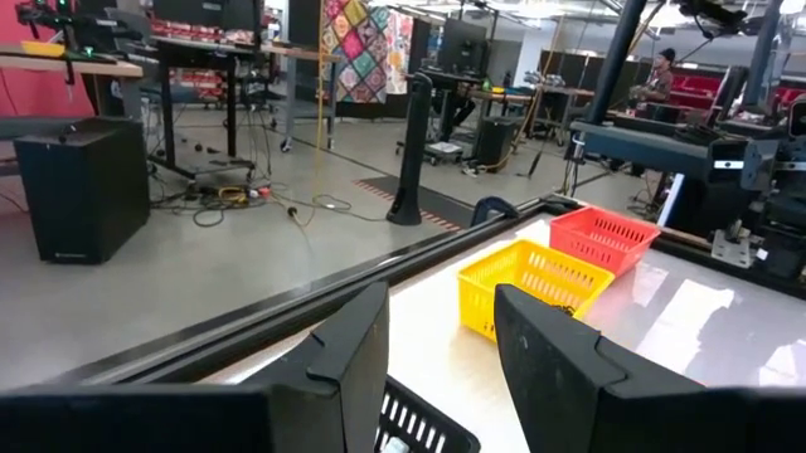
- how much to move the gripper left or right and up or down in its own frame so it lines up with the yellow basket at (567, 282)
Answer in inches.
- right 6.6in and down 6.1in
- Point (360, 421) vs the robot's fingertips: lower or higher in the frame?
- lower
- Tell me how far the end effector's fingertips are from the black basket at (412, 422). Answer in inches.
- 6.3in
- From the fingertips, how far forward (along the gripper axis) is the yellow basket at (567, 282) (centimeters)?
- 31.0cm
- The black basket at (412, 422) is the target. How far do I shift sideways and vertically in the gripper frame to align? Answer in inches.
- left 0.3in and down 5.2in
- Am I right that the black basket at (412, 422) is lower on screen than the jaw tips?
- yes
